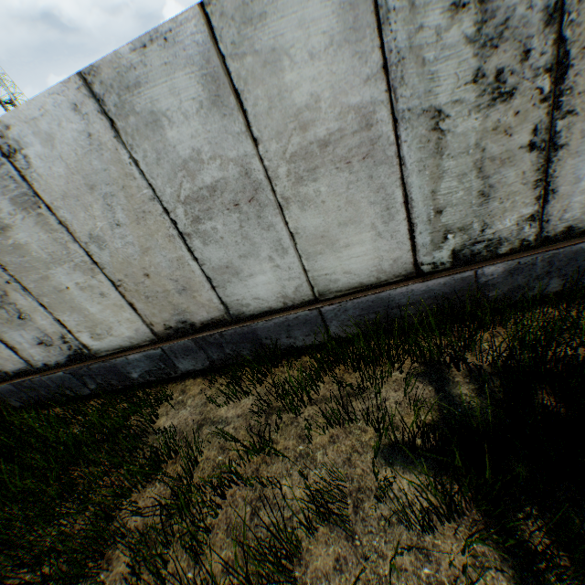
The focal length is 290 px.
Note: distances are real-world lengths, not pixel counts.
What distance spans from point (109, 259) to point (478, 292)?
439 centimetres

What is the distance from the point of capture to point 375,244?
3.23 metres

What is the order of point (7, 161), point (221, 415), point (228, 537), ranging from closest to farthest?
point (228, 537) < point (7, 161) < point (221, 415)

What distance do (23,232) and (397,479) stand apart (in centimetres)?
479

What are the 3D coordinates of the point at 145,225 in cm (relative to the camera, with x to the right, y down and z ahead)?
(-164, -75, 327)

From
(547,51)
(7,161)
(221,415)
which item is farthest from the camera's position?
(221,415)

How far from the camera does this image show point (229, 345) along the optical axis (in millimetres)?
4207

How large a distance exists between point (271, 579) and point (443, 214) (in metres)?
3.62

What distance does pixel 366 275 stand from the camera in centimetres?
346

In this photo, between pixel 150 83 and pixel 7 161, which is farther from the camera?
pixel 7 161

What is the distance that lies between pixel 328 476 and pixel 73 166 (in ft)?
13.1

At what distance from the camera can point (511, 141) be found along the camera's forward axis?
259 centimetres

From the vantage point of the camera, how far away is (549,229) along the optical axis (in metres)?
3.02

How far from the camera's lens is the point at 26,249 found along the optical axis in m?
3.55

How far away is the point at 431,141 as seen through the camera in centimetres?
263

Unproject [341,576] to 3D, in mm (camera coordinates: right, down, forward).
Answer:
(374, 2170, 2236)

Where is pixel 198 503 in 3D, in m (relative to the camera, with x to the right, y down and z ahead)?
(-0.92, 2.07, 2.88)

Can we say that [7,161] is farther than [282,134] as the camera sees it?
Yes

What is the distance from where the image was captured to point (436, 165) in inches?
108

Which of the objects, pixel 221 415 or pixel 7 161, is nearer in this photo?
pixel 7 161

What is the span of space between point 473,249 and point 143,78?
358cm

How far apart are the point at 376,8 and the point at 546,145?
187cm

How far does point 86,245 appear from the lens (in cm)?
347
